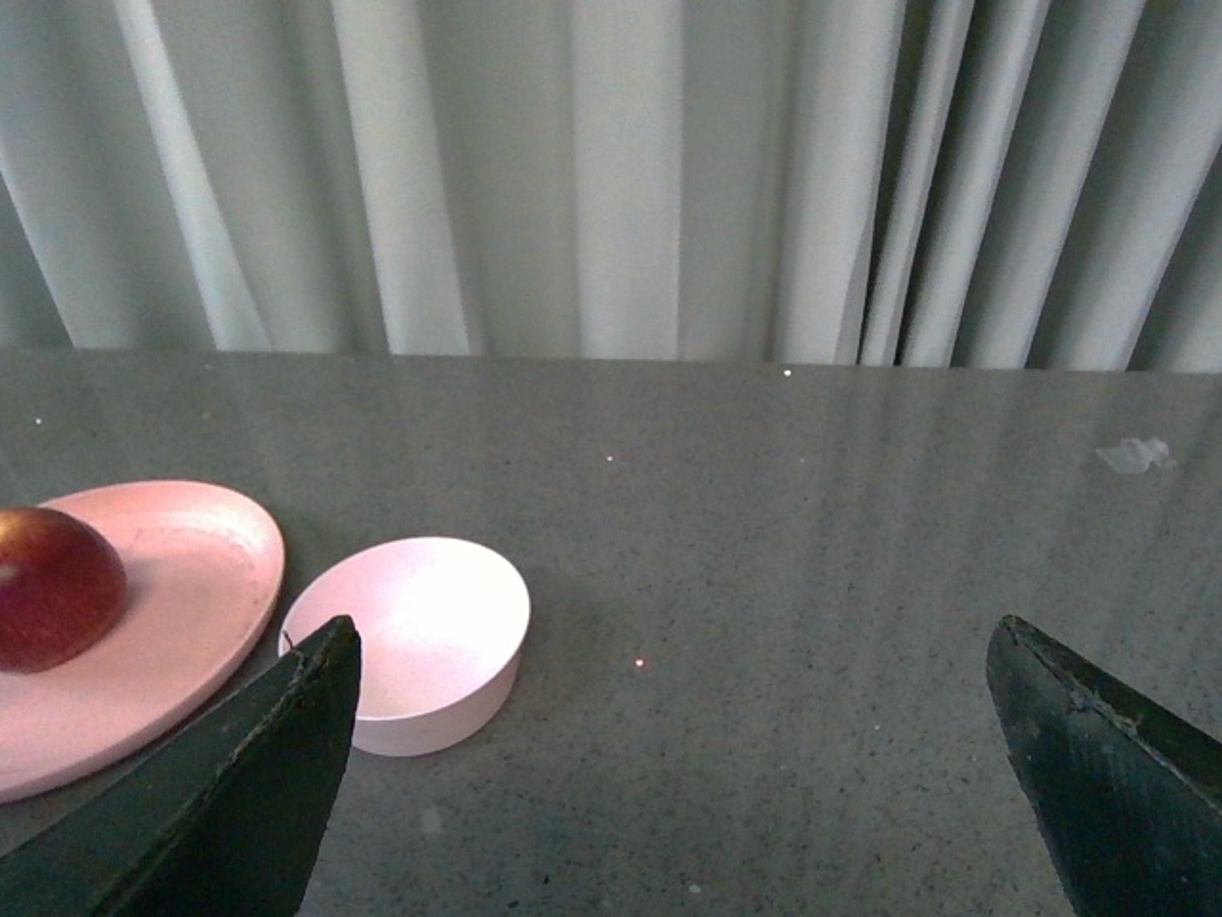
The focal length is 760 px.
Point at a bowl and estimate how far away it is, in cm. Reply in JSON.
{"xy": [440, 606], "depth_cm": 43.2}
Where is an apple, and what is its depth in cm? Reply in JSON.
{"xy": [62, 572], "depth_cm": 39.0}
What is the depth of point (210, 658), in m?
0.41
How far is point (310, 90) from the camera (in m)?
0.62
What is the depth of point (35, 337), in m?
0.77
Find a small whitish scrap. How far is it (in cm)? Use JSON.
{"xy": [1131, 457], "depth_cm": 57.6}
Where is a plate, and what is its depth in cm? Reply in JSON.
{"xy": [201, 549], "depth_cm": 48.4}
